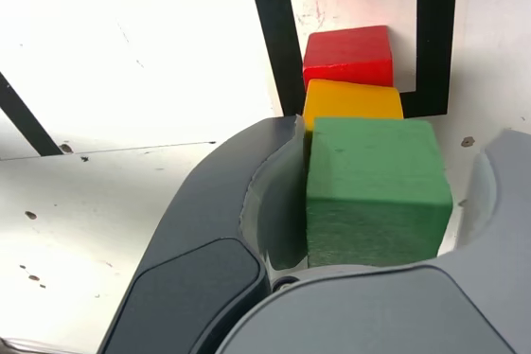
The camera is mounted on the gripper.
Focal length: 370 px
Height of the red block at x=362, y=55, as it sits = 38 millimetres
